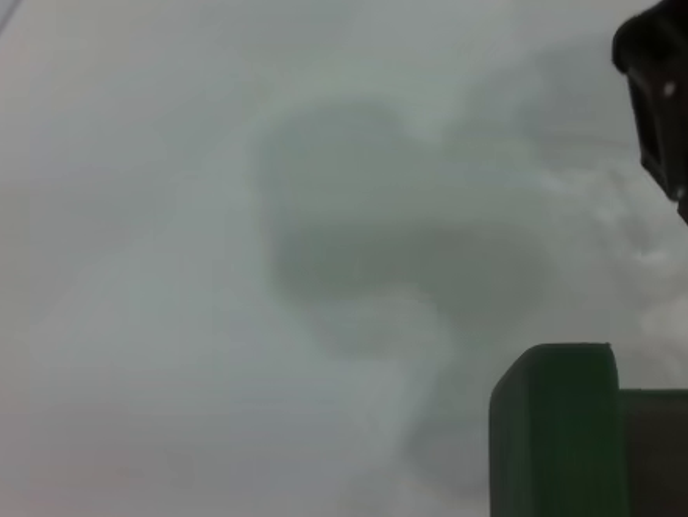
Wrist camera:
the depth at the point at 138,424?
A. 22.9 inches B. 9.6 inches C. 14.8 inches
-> C. 14.8 inches
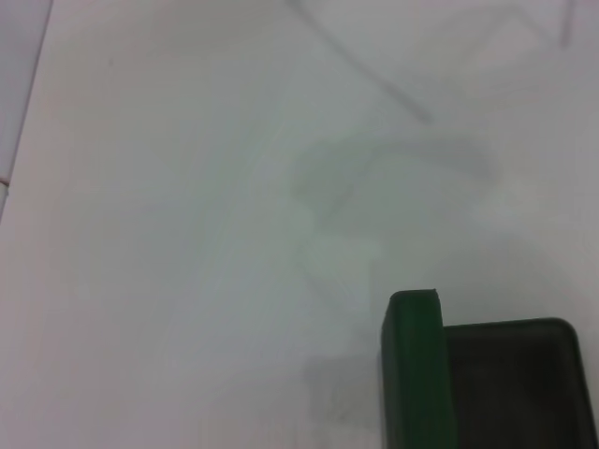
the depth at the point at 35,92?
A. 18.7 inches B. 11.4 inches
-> A. 18.7 inches
